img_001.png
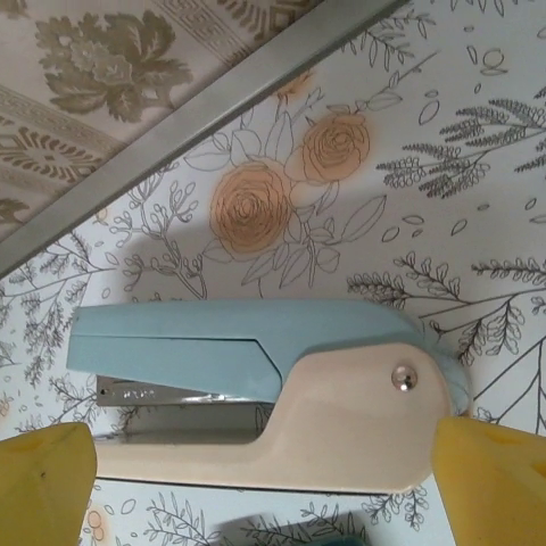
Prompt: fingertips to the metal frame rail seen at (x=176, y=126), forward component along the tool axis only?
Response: roughly 15.0 centimeters

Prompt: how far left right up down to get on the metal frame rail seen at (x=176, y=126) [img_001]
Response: left: 3.8 centimeters; up: 4.6 centimeters

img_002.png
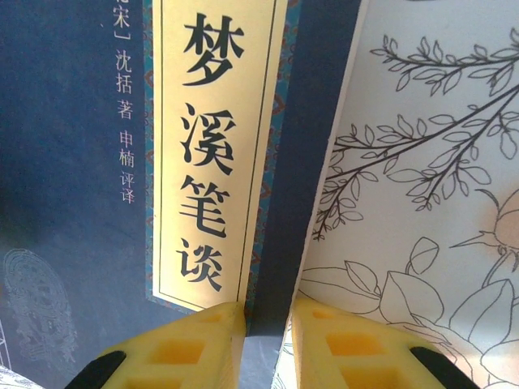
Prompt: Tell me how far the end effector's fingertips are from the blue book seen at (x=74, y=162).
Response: roughly 7.3 centimeters

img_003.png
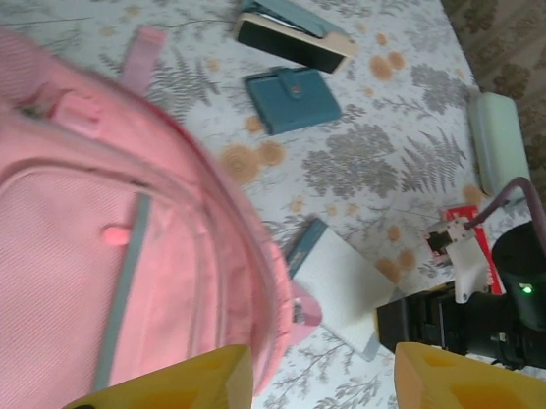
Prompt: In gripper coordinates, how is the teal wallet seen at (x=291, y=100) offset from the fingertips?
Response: left: 3.4 centimeters; up: 0.3 centimeters; forward: 40.4 centimeters

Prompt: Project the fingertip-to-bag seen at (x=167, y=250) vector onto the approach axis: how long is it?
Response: roughly 19.3 centimeters

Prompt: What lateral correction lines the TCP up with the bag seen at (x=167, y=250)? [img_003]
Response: left: 12.2 centimeters

